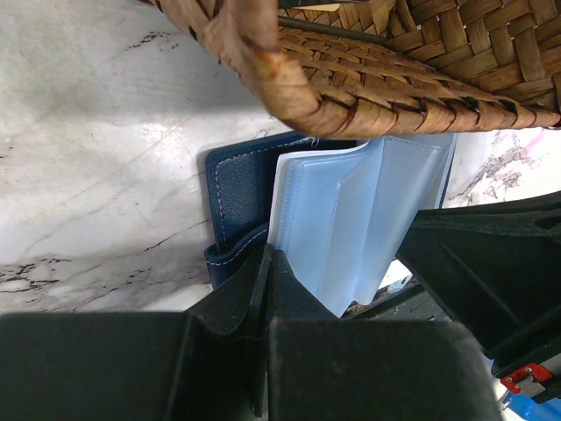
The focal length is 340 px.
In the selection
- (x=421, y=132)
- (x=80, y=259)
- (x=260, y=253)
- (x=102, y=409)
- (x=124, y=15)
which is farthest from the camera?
(x=260, y=253)

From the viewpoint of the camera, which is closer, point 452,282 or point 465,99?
point 465,99

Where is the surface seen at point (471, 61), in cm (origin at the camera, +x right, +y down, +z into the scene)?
(6.4, -5.2, 11.5)

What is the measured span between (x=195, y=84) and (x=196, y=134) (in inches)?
0.64

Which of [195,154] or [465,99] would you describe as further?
[195,154]

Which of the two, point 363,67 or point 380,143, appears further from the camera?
point 380,143

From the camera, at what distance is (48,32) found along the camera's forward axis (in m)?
0.084

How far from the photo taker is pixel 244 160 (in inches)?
5.14

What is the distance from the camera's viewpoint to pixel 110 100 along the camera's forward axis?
0.320ft

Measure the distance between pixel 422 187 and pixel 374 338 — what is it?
0.517 feet

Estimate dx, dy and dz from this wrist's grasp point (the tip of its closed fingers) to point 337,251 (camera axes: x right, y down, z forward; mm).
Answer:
(34, 0, 27)

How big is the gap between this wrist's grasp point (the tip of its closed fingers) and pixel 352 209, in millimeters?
51

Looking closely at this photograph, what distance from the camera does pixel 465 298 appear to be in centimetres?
15.8

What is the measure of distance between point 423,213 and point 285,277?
0.325 feet

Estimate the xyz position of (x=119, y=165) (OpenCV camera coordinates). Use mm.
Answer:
(-51, -15, 107)

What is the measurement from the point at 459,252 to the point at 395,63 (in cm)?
9.2

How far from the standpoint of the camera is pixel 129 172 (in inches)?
4.30

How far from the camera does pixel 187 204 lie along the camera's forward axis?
12.6 centimetres

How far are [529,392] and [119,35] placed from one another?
189mm

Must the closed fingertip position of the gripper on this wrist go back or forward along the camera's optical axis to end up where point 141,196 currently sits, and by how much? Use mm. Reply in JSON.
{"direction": "back", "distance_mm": 34}

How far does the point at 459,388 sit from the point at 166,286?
125 mm

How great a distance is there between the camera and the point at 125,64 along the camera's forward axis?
0.314 ft

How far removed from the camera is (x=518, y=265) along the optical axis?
0.459 feet

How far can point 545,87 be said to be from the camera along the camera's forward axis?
9.9 cm

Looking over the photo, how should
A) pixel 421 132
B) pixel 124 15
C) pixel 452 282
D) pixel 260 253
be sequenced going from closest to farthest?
pixel 421 132
pixel 124 15
pixel 260 253
pixel 452 282

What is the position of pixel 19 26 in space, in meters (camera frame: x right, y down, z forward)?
(-0.062, -0.044, 0.080)

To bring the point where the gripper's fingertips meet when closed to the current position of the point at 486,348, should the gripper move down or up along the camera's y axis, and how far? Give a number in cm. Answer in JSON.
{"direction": "down", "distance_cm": 4.1}
